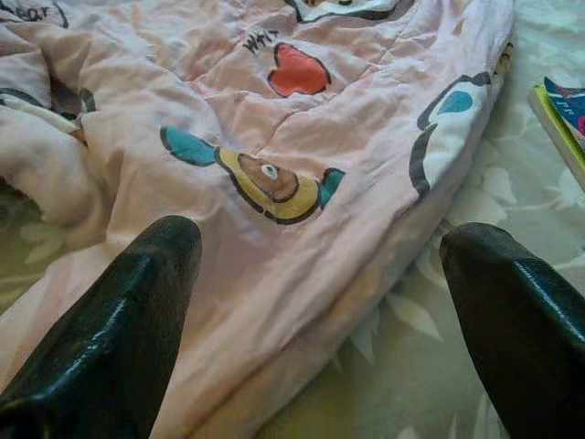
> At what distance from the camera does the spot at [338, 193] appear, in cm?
The spot at [338, 193] appears at a camera distance of 25.6 centimetres.
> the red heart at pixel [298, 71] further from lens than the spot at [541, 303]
yes
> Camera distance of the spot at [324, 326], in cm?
Measured from the camera, the spot at [324, 326] is 20.1 centimetres away.
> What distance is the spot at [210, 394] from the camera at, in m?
The spot at [210, 394] has a depth from the camera of 0.176 metres.
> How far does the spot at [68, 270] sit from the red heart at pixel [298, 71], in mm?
As the crow flies, the red heart at pixel [298, 71] to the spot at [68, 270] is 291 millimetres.
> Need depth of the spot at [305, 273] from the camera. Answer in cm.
The camera sees the spot at [305, 273] at a depth of 21.2 centimetres.
